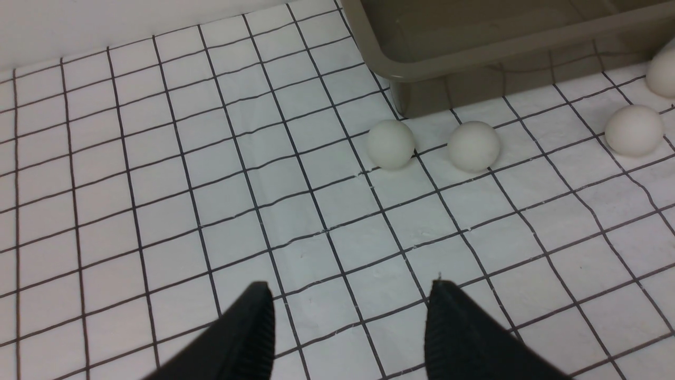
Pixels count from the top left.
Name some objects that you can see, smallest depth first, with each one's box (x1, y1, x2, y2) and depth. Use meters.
white ball: [605, 105, 664, 157], 0.375 m
white ball: [448, 121, 500, 173], 0.375 m
white ball: [367, 120, 415, 170], 0.382 m

